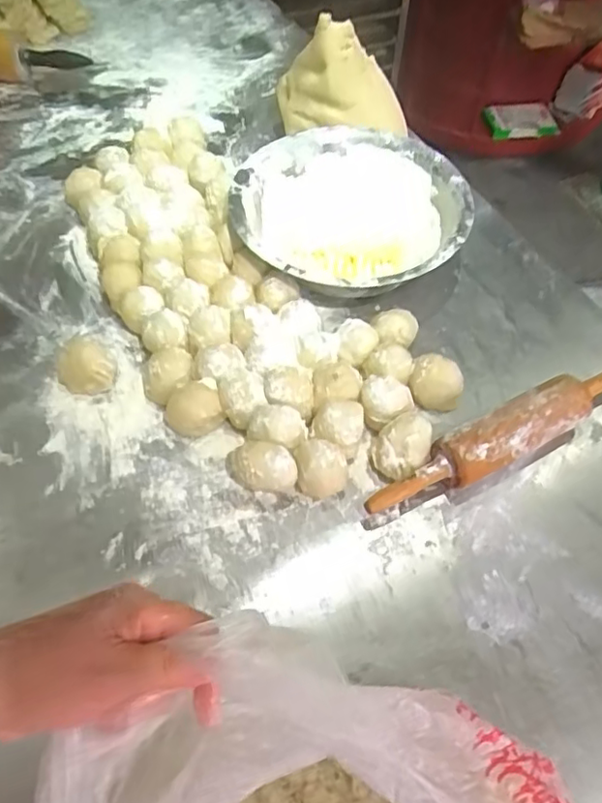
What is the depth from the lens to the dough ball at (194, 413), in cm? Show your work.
Opposite edges: (164, 415), (224, 415)
Actual size across the view ≈ 6.2 cm
Size in pixels = 224 - 164 = 60 px
Focal length ≈ 610 px
Depth = focal length × actual size / size in pixels = 610 × 6.2 / 60 = 63.0 cm
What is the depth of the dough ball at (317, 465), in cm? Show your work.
Opposite edges: (316, 438), (316, 500)
Actual size across the view ≈ 6.0 cm
Size in pixels = 500 - 438 = 62 px
Depth = focal length × actual size / size in pixels = 610 × 6.0 / 62 = 59.0 cm
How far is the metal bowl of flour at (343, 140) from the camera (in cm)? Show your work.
Opposite edges: (228, 211), (475, 211)
Actual size across the view ≈ 30.7 cm
Size in pixels = 475 - 228 = 247 px
Depth = focal length × actual size / size in pixels = 610 × 30.7 / 247 = 75.8 cm
